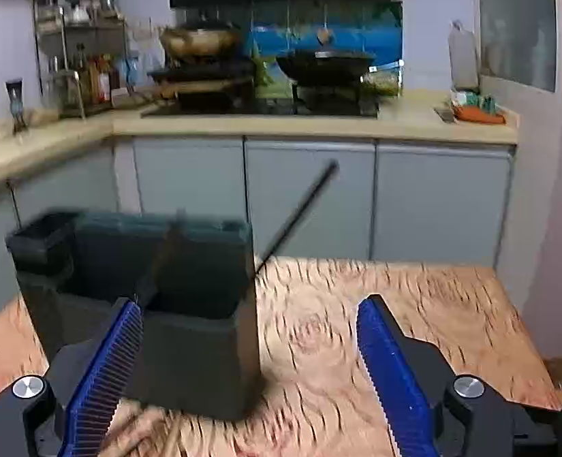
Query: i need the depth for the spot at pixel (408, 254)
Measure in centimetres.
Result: 118.9 cm
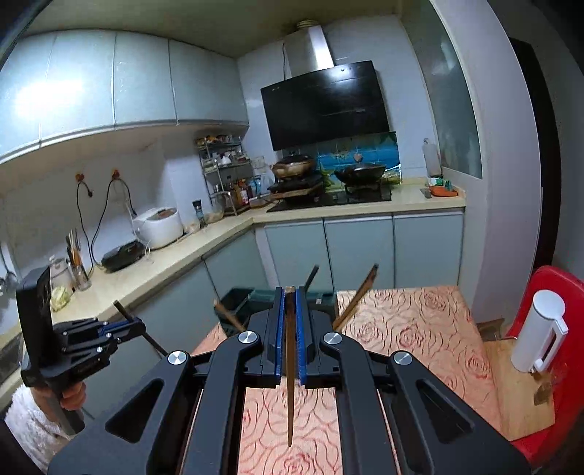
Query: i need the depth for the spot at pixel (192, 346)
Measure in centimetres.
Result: 87.3 cm
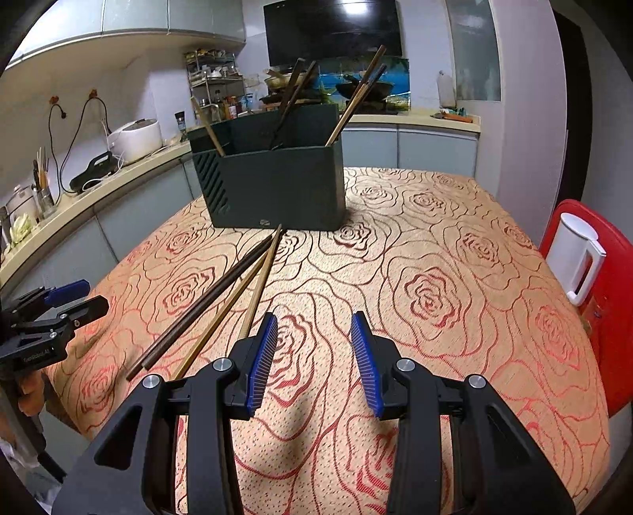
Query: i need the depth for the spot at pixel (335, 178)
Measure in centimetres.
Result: 28.6 cm
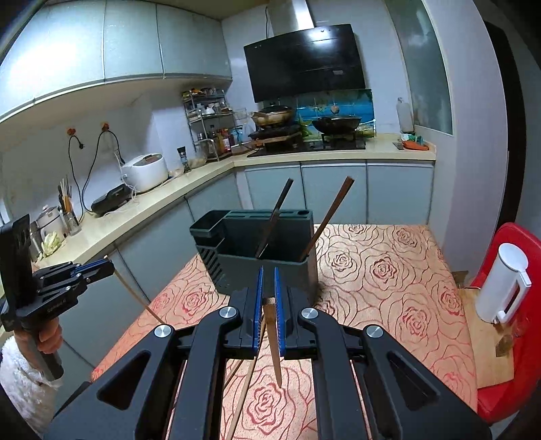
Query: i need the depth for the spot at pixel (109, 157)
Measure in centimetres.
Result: 107.6 cm
